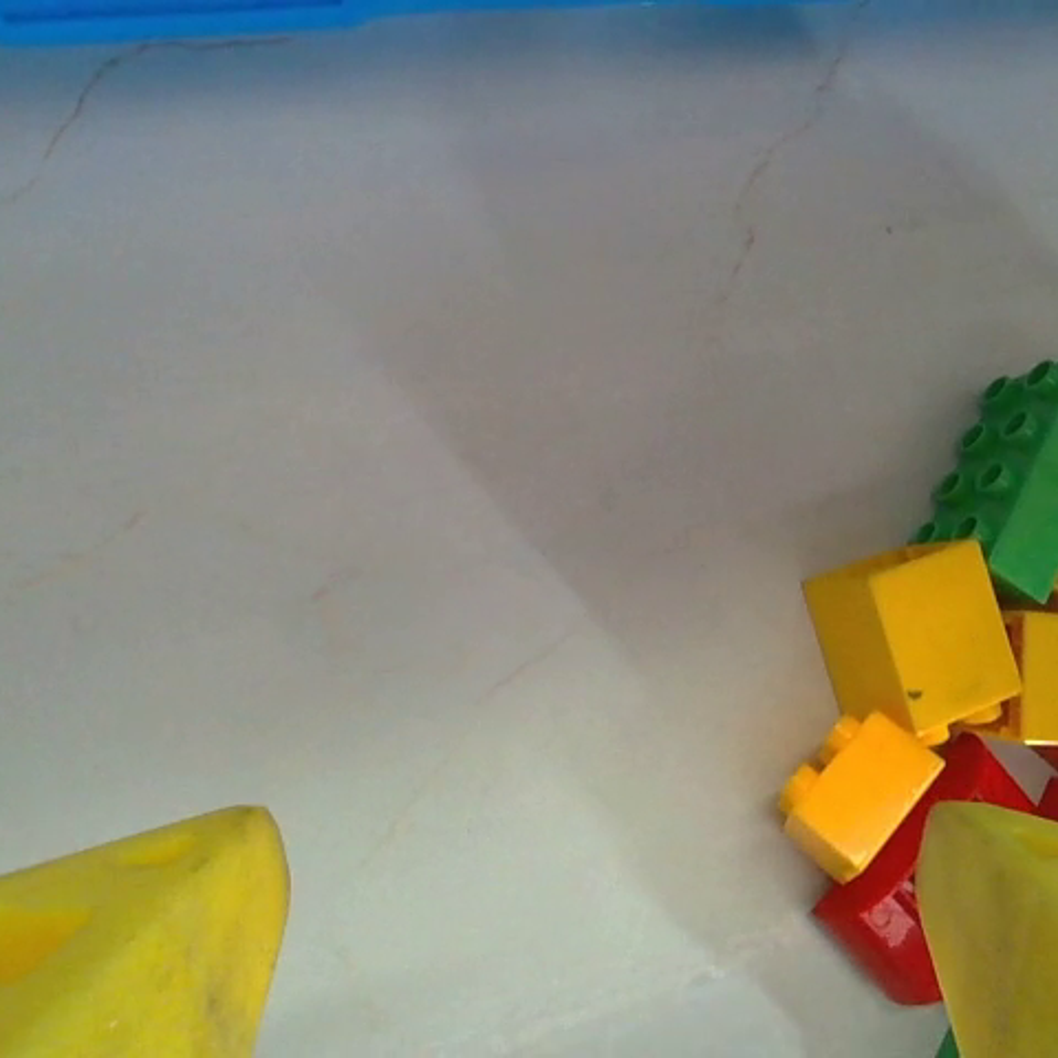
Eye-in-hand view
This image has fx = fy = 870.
### The arm must reach the green brick at (1034, 452), starting from the yellow brick at (843, 805); which direction across the image is that, right or left?
right

### A tool is carried from the green brick at (1034, 452) straight over to the yellow brick at (843, 805). Does it head left or right in the picture?
left

### If you pan a magnifier upward starting at the photo's bottom edge, which of the yellow brick at (843, 805) or the green brick at (1034, 452) does it pass over first?
the yellow brick

